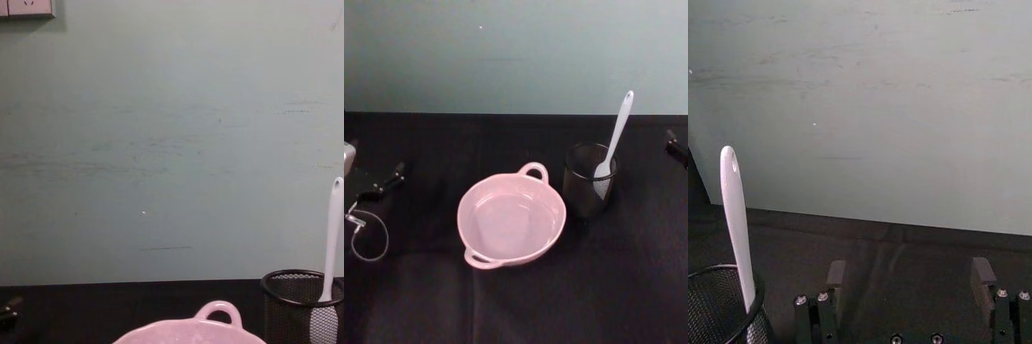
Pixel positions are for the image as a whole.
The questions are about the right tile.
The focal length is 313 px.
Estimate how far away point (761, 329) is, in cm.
22.6
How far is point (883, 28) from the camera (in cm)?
63.3
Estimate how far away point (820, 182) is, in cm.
84.3
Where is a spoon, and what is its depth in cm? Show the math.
Pixel: (738, 225)
Edge pixels: (728, 230), (748, 228)
Size in the image = √((748 − 728)² + (230 − 228)²) = 20 px
Actual size ≈ 1.2 cm
Depth = focal length × actual size / size in the image = 313 × 1.2 / 20 = 18.8 cm
